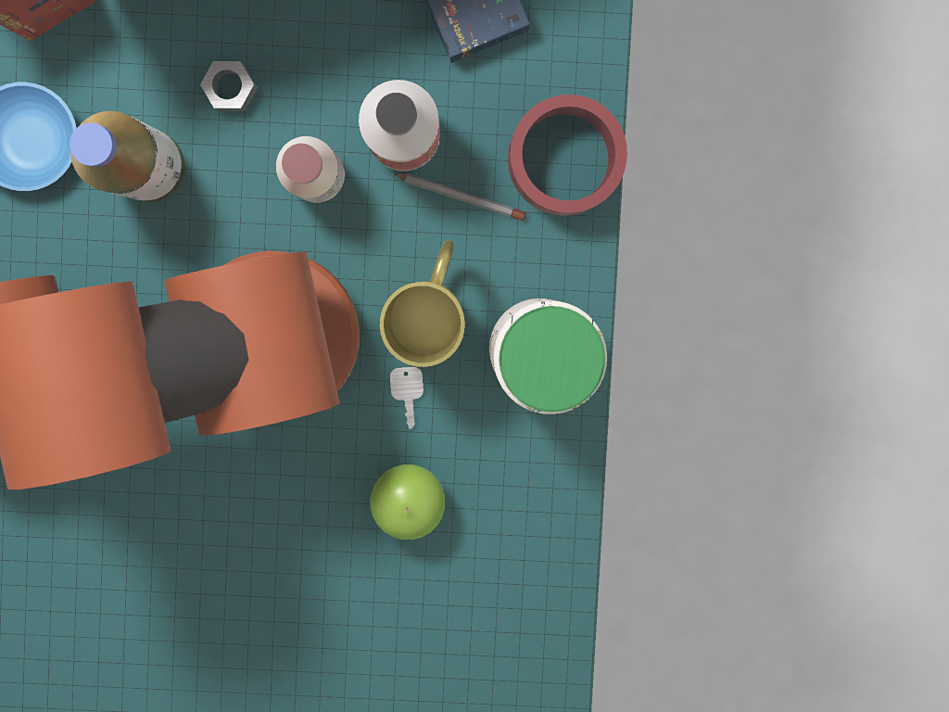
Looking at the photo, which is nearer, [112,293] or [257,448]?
[112,293]

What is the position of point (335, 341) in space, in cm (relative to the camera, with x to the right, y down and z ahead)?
(-11.6, -1.2, 103.9)

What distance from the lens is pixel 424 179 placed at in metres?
1.061

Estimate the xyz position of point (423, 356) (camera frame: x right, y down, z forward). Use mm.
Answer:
(-42, 0, 1045)

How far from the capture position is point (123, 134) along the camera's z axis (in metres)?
0.920

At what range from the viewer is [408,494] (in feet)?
3.365

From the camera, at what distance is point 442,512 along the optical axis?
41.20 inches

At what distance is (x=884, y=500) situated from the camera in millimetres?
1828

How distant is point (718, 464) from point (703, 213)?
364 millimetres

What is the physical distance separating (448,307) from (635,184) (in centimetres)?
79.4

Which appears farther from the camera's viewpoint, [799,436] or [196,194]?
[799,436]

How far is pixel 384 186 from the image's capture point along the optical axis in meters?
1.066

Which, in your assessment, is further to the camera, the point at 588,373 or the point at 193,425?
the point at 193,425

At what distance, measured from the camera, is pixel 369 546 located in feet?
3.560

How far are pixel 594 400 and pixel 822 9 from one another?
96.3 cm

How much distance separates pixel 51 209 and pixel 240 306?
27.6cm

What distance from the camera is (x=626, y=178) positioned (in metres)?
1.793

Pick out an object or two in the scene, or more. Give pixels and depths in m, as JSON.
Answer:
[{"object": "nut", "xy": [213, 80], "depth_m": 1.041}, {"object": "mug", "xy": [423, 318], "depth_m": 1.069}]
